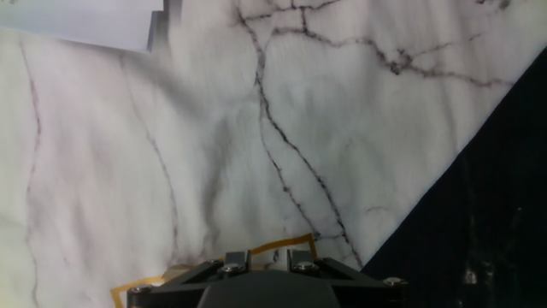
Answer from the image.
Operator: Is the gap between the camera and point (367, 151) smaller than 63 cm?
1: Yes 2: No
Robot: 1: Yes
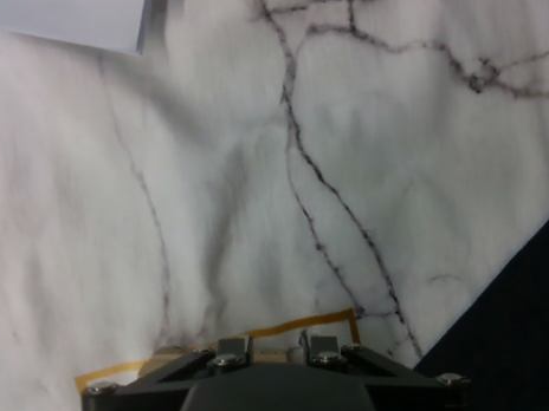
Operator: Is the gap between the camera and point (91, 382) smaller than 70 cm?
1: No 2: Yes
Robot: 2: Yes
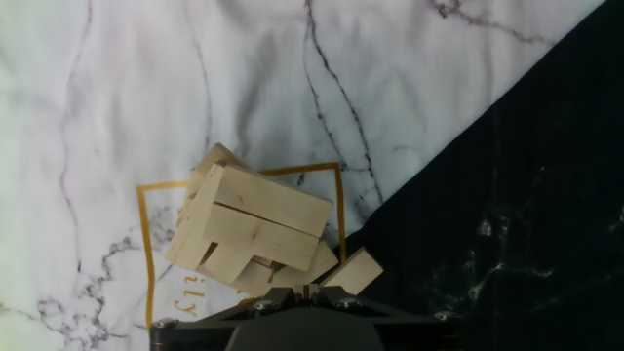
Operator: Is the gap between the camera and point (314, 180) smaller than 60 cm?
1: No 2: Yes
Robot: 2: Yes
